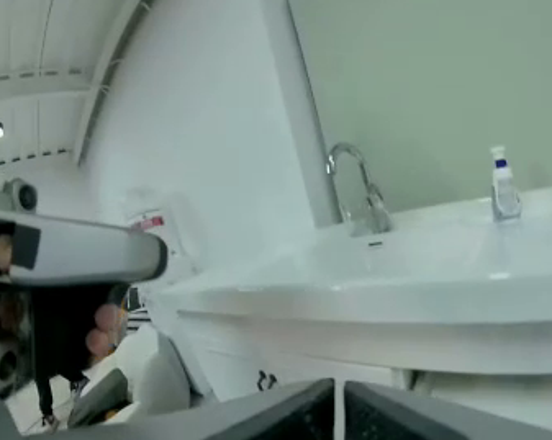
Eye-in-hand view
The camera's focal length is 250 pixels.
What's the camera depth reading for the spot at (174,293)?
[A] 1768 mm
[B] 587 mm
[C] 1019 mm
B
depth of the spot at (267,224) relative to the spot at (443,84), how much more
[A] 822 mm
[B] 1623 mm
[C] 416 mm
C
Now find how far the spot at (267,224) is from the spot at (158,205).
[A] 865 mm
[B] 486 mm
A
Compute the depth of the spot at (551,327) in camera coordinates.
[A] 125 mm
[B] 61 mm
A
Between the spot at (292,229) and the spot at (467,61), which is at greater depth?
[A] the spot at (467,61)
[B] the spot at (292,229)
B
